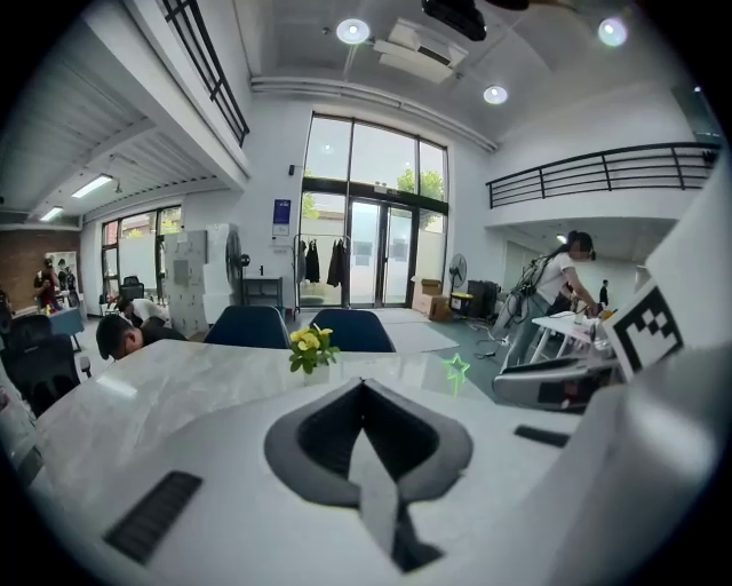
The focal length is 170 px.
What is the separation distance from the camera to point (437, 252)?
4.102 m

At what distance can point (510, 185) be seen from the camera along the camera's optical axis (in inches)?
125.20

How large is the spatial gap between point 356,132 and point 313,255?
302.0cm

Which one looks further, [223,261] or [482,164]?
[482,164]

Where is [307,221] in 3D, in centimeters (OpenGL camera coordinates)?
(-110.5, 137.2, -308.1)

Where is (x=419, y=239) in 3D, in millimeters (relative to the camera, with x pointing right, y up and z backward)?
(1288, 1262, -3893)

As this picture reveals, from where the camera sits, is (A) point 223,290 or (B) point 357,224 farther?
(B) point 357,224

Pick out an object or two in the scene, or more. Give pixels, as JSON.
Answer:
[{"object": "star stick", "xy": [458, 370]}]

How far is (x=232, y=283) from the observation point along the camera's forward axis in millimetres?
2123

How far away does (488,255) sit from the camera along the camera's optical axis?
13.691 ft

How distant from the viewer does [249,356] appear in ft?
1.569

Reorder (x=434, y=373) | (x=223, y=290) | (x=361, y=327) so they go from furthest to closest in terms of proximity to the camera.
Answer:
1. (x=223, y=290)
2. (x=361, y=327)
3. (x=434, y=373)

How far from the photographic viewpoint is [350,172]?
10.279ft

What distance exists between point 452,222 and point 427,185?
1.090 meters

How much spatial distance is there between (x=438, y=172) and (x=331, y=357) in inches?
199.81

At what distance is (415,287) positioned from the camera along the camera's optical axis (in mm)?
3827

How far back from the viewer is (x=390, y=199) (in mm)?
3444

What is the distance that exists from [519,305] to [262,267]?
139.24 inches
